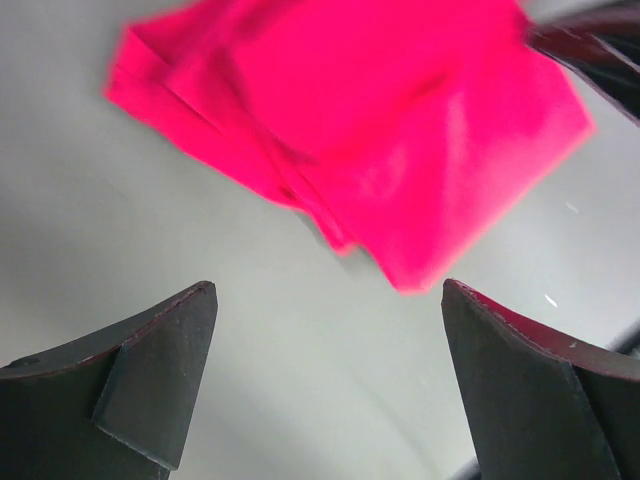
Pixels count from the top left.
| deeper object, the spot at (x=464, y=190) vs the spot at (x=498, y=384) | The spot at (x=464, y=190). |
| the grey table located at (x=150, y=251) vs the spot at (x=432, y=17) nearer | The spot at (x=432, y=17). |
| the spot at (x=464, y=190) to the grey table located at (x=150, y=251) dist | 19.4 cm. |
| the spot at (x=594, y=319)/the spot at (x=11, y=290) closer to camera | The spot at (x=11, y=290). |
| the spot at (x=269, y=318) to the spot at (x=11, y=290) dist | 14.9 cm. |
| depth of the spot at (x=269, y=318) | 27.2 cm. |
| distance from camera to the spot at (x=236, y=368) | 27.7 cm. |
